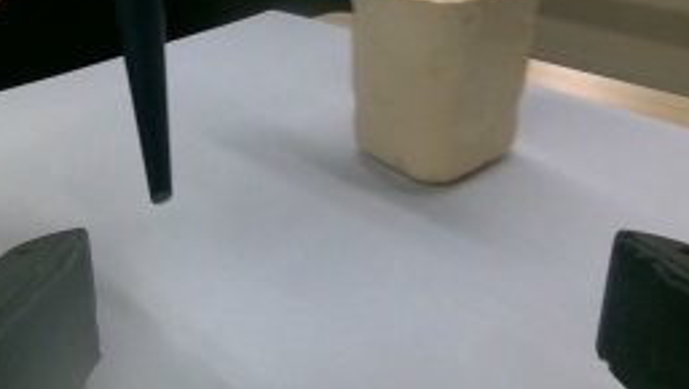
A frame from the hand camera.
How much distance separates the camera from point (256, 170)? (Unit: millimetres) 371 millimetres.
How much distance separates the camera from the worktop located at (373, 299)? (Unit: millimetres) 270 millimetres.
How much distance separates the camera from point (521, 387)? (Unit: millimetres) 227 millimetres.
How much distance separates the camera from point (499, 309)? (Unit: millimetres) 264 millimetres.
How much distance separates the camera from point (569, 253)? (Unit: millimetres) 295 millimetres.
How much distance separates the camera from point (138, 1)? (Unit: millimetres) 197 millimetres.
